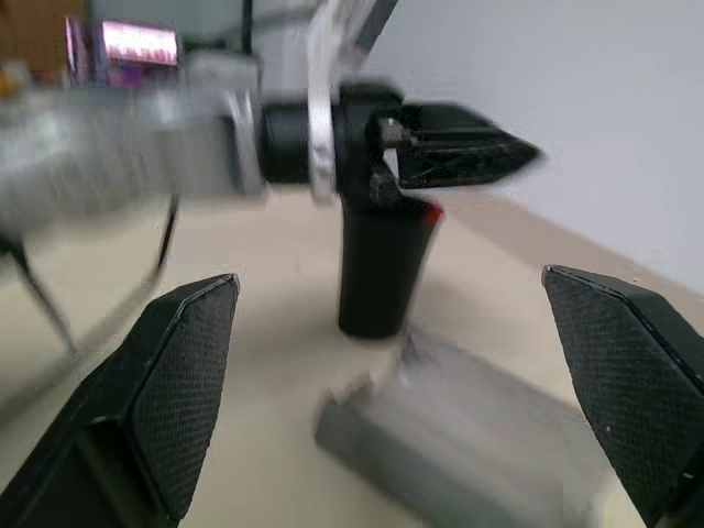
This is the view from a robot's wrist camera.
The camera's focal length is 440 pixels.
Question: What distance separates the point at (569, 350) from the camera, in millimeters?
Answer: 92 mm

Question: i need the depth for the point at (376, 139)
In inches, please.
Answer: 8.4 in

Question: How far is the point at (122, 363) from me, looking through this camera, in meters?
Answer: 0.063 m

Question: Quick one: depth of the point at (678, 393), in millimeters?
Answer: 61 mm

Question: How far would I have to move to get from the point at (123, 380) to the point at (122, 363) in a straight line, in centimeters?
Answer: 0.4 cm

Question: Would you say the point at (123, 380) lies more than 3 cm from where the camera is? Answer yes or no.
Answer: Yes

